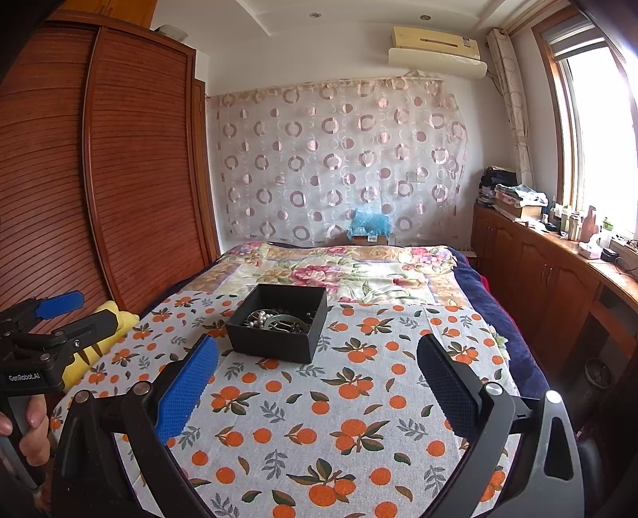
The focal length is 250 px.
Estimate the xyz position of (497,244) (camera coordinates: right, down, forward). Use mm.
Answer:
(1362, -181, 1499)

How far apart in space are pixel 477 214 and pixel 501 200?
1.374 ft

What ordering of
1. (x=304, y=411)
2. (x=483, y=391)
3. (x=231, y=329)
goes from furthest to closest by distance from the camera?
1. (x=231, y=329)
2. (x=304, y=411)
3. (x=483, y=391)

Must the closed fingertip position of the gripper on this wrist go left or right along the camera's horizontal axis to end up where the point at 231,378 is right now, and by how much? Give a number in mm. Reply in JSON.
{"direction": "left", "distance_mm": 121}

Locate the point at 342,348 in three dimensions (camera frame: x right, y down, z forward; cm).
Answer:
(3.8, 12.0, 35.7)

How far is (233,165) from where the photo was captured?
6.888 feet

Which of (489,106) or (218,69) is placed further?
(218,69)

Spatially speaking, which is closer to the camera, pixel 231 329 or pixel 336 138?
pixel 231 329

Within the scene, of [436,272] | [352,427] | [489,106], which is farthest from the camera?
[489,106]

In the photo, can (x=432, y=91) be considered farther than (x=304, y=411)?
Yes

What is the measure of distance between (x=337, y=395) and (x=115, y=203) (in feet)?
3.44

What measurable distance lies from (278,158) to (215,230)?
96.7 cm

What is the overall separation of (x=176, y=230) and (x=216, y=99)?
1.64 m

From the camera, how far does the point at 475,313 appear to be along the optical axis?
0.39 meters

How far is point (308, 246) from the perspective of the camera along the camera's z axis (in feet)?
7.57

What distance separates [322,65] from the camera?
163.4cm

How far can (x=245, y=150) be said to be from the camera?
6.644ft

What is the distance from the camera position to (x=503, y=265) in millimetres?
1412

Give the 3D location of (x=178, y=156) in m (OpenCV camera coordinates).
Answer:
(-0.756, -0.606, 1.075)

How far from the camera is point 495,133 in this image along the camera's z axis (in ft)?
5.04

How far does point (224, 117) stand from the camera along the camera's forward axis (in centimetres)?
191.2

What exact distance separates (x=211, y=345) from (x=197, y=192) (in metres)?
1.44

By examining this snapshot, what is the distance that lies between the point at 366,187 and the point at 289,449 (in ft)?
6.83

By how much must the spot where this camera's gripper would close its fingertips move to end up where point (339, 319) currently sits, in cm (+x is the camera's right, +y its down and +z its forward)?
(3.7, 5.2, 29.3)

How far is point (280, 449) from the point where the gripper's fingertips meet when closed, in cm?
18.0

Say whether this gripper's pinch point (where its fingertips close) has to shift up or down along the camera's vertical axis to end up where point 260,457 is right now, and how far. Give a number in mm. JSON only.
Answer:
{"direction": "down", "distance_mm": 163}

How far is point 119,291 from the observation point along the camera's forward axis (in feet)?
2.52
